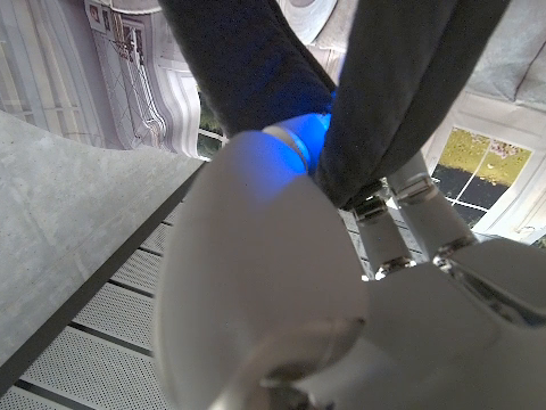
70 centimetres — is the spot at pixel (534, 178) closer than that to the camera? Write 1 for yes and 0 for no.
1
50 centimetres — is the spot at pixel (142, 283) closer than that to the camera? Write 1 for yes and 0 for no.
0
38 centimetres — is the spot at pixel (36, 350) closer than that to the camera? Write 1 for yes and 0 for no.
0
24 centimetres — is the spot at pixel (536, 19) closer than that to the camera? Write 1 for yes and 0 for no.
0
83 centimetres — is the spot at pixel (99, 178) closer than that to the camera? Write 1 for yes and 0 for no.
0
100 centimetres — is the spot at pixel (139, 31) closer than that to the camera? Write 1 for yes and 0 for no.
1
